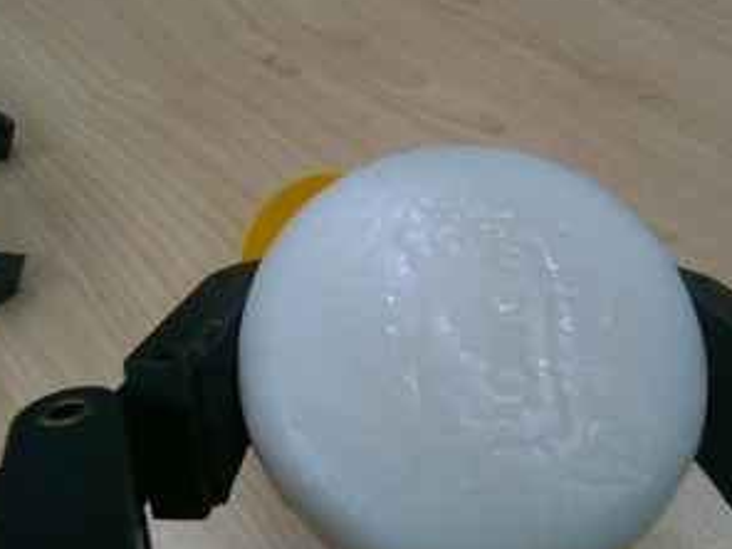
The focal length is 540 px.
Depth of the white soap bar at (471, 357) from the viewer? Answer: 7 cm
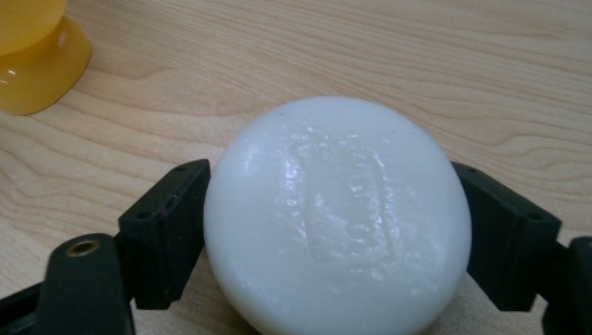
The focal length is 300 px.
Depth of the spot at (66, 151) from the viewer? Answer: 12 cm
